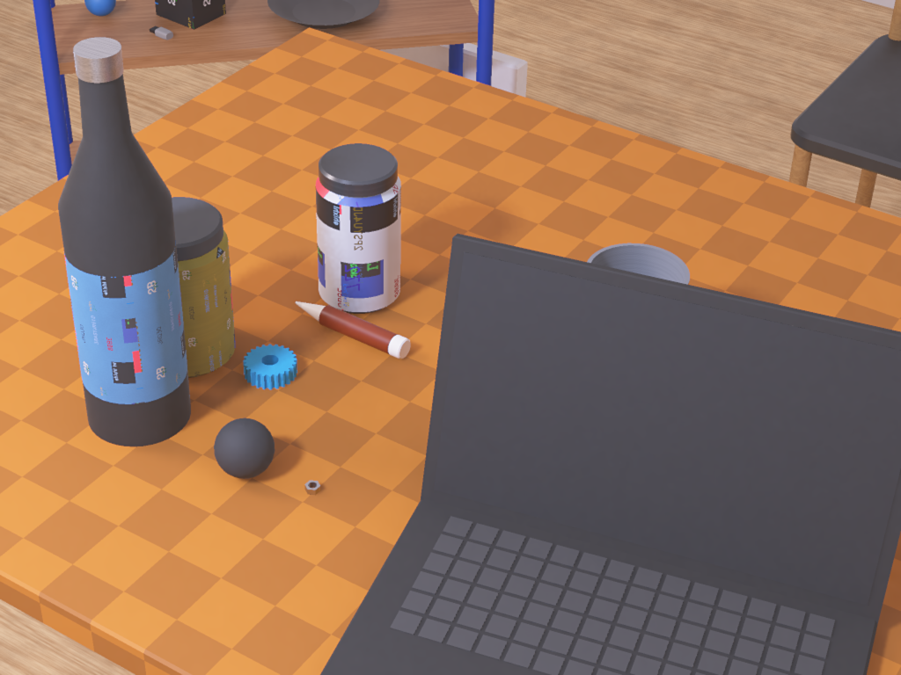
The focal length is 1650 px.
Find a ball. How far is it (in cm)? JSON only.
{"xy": [244, 448], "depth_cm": 114.9}
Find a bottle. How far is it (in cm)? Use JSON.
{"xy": [122, 266], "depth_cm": 110.8}
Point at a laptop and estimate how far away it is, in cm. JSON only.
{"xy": [640, 483], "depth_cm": 108.7}
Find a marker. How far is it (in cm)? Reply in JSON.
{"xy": [358, 330], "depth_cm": 129.8}
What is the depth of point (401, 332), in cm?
132.0
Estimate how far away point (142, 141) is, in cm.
155.3
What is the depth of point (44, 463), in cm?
118.4
